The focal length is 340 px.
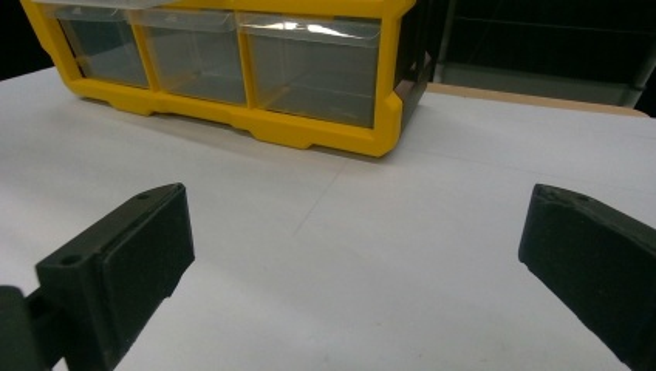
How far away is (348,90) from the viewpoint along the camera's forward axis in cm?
25.9

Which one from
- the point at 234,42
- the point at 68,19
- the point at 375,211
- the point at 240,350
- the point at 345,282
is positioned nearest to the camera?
the point at 240,350

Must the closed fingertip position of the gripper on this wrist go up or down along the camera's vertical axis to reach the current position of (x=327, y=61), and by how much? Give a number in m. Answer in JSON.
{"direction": "up", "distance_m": 0.100}

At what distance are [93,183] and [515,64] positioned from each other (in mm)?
1578

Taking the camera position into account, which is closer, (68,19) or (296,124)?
(296,124)

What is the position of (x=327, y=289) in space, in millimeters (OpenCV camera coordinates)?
(0, 55, 176)

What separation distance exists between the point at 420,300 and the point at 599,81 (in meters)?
1.563

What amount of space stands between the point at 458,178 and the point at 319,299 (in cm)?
14.8

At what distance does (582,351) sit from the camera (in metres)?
0.148

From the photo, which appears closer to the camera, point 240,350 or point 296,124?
point 240,350

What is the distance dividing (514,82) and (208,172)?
153.2 centimetres

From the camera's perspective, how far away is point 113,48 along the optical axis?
338 mm

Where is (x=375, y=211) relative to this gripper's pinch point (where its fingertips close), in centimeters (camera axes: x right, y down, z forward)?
(2.4, 1.1, 11.6)

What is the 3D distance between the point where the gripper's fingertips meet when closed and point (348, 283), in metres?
0.082

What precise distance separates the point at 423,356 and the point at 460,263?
0.062 m

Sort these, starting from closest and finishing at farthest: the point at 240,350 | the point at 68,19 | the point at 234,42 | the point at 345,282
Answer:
the point at 240,350 < the point at 345,282 < the point at 234,42 < the point at 68,19

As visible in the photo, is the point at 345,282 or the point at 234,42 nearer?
the point at 345,282

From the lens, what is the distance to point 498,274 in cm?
18.3

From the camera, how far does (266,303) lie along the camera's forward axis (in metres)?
0.170

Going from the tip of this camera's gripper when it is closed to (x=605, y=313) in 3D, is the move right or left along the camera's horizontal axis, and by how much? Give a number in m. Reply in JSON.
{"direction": "right", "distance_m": 0.050}

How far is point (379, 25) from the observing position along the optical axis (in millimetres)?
219

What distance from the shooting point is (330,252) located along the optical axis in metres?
0.198

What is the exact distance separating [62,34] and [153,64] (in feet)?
0.425

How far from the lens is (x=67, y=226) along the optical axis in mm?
218

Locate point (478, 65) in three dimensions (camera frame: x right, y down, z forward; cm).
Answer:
(66.1, -52.2, 146.1)

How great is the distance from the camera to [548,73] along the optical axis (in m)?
1.358

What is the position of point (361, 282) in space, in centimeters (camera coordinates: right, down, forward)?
(1.8, 5.2, 18.0)
